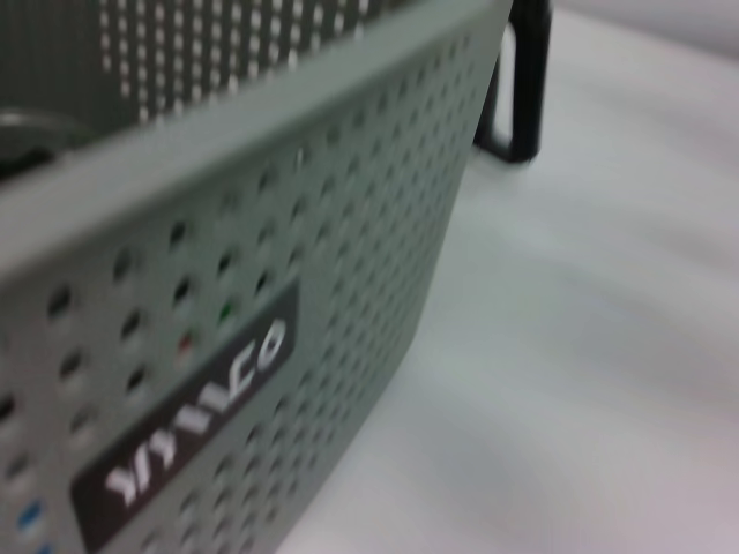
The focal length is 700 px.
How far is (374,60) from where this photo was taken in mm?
118

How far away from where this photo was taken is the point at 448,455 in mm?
262

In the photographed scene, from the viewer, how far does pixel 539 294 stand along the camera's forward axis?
0.349 metres

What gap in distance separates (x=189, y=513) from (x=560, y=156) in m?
0.396

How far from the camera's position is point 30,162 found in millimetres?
307

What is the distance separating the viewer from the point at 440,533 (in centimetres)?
23.6

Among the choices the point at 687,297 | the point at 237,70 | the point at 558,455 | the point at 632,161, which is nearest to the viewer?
the point at 558,455

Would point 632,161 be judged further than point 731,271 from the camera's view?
Yes

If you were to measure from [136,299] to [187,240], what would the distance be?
0.037 ft

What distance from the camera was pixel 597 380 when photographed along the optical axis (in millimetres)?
306

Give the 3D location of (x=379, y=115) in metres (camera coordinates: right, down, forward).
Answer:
(0.004, -0.034, 0.145)

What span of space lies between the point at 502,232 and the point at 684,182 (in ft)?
0.523

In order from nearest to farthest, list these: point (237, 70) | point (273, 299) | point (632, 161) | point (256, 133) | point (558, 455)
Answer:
point (256, 133)
point (273, 299)
point (558, 455)
point (237, 70)
point (632, 161)

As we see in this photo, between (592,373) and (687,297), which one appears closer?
(592,373)

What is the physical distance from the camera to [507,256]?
0.372 meters

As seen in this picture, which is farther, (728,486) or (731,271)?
(731,271)

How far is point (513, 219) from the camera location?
40.2 centimetres

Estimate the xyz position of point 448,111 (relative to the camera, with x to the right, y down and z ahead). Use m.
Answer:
(0.024, -0.047, 0.192)

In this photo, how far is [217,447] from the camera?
139 mm

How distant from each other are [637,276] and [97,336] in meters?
0.334

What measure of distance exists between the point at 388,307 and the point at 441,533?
8.1cm

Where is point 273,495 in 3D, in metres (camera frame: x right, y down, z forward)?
(-0.023, 0.055, 0.182)

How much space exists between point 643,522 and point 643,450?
0.035 m
